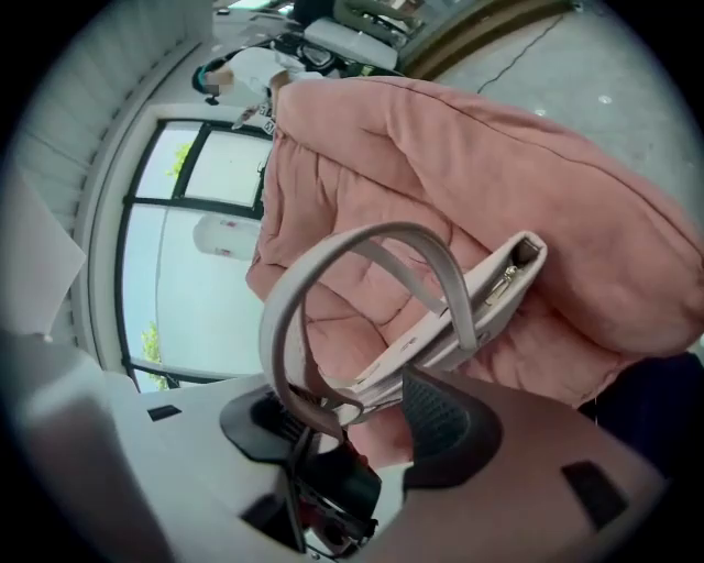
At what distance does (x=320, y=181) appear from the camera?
36.2cm

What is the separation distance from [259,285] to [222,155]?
1773mm

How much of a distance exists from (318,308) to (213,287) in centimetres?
156.1

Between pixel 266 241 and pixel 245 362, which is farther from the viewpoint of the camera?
pixel 245 362

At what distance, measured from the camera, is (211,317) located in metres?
1.382

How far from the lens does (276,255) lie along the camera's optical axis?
0.486 metres

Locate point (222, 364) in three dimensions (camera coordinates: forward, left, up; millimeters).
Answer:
(1447, 1447, -885)

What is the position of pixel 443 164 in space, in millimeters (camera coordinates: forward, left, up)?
(178, -120, 161)

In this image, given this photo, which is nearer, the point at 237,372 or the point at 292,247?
the point at 292,247

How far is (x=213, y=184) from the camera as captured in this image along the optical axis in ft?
3.912

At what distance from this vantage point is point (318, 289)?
517 millimetres

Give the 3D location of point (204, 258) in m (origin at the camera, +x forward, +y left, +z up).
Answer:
(1.300, 1.475, 0.250)

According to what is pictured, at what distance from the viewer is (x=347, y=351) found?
1.393 feet

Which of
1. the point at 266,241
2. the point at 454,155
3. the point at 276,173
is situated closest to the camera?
the point at 454,155

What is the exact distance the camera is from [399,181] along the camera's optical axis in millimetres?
292

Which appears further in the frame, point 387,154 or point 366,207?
point 366,207

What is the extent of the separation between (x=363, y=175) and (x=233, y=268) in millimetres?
1658

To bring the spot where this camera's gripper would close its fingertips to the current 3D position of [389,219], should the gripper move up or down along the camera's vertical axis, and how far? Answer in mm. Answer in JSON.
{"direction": "up", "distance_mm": 202}

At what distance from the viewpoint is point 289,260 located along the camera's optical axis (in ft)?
1.635

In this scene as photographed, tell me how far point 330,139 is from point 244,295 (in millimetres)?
1702

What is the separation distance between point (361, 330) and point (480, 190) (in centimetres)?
41.9

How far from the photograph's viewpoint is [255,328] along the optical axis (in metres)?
1.603

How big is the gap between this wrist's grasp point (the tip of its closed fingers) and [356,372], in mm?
325

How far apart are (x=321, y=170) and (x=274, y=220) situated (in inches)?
7.29

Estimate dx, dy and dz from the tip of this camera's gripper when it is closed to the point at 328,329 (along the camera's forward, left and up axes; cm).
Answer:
(36.3, 6.8, -7.8)

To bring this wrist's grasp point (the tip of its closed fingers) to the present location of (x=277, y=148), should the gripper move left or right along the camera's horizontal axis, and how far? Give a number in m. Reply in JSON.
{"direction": "left", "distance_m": 0.185}

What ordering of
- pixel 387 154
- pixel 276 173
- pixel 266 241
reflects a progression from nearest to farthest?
pixel 387 154 → pixel 276 173 → pixel 266 241
